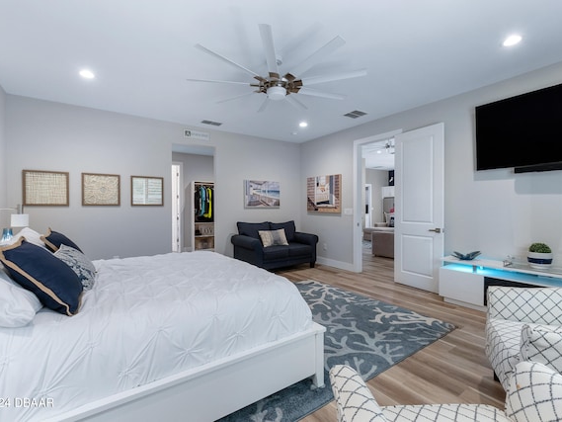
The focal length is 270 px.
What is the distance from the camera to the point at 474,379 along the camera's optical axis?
6.25 ft

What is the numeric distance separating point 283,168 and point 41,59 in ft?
13.7

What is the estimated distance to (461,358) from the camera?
85.6 inches

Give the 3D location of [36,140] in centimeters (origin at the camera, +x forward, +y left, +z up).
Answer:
(379, 333, 96)

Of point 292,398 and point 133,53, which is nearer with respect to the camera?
point 292,398

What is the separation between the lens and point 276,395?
1.81 m

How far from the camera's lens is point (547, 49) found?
8.22ft

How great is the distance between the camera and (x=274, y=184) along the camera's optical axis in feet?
19.5

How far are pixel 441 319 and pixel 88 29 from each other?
14.3ft

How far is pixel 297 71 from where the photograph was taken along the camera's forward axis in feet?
8.94

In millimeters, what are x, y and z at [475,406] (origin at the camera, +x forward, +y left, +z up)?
(1019, -757, -759)

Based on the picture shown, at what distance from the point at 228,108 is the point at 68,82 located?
1892 millimetres

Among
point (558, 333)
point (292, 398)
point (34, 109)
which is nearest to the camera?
point (558, 333)

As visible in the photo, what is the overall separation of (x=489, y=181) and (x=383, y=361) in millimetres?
2638

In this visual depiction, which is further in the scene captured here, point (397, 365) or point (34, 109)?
point (34, 109)

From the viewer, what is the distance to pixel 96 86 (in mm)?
3370

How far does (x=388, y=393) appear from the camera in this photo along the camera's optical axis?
5.89 feet

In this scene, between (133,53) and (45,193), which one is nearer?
(133,53)

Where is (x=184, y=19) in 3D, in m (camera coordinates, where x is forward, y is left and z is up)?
(2.17, 0.76, 1.52)

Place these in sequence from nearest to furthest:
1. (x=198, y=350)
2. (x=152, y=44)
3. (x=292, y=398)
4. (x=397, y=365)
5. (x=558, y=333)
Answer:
1. (x=558, y=333)
2. (x=198, y=350)
3. (x=292, y=398)
4. (x=397, y=365)
5. (x=152, y=44)

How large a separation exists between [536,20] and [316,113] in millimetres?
2601

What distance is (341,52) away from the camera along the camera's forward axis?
2.58m

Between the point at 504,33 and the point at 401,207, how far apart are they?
8.07 feet
